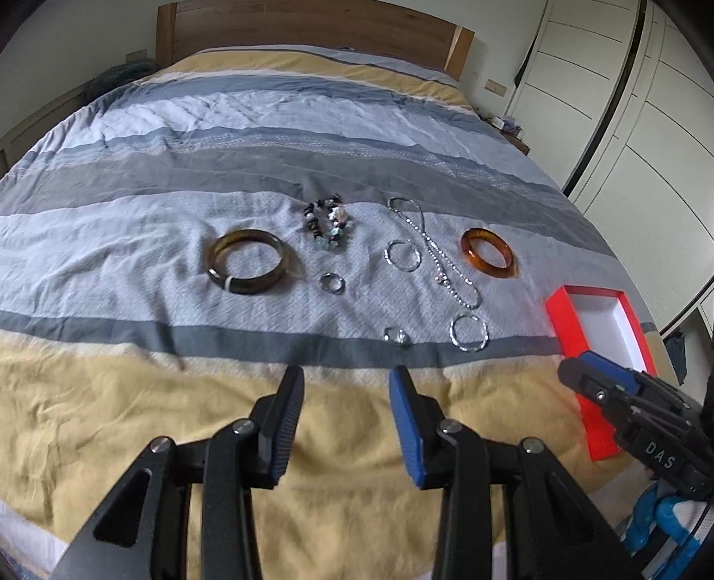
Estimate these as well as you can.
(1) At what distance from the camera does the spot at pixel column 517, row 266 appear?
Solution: Approx. 32.2 cm.
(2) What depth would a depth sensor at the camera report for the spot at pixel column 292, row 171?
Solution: Approx. 34.3 cm.
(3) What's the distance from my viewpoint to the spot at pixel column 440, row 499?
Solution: Approx. 14.2 cm.
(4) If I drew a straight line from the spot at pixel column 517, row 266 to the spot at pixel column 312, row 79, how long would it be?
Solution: Approx. 96.8 cm.
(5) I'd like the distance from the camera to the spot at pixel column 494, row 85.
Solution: Approx. 141.5 cm.
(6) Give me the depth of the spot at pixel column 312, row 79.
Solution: Approx. 82.4 cm.
